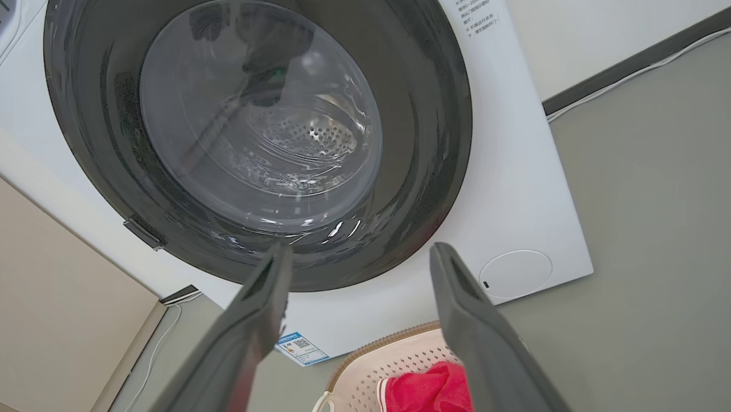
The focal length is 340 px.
Input: For the basket at [398, 362] and the surface at [609, 222], whose distance to the camera is larger?
1) the surface at [609, 222]
2) the basket at [398, 362]
Output: 1
Input: For the surface at [713, 246] and the surface at [359, 75], whose distance to the camera is larger?
1) the surface at [713, 246]
2) the surface at [359, 75]
Output: 1
Input: For the surface at [46, 386] and the surface at [210, 140], whose distance to the camera is larger?
1) the surface at [46, 386]
2) the surface at [210, 140]
Output: 1
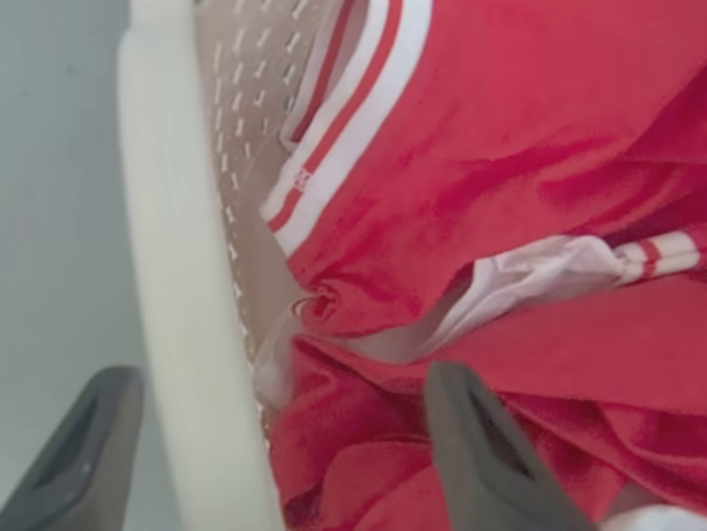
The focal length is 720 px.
Input: For the surface at [65, 175] and the red clothes at [653, 211], whose distance to the camera is larger?
1) the red clothes at [653, 211]
2) the surface at [65, 175]
Output: 2
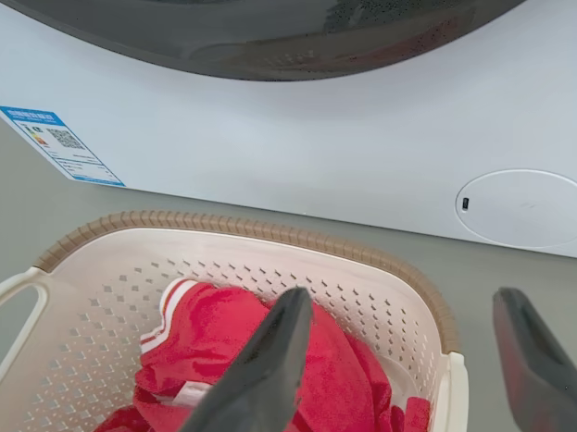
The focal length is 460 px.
Input: For the surface at [153, 313] and the surface at [369, 424], whose distance to the camera is larger?
1) the surface at [369, 424]
2) the surface at [153, 313]
Output: 2
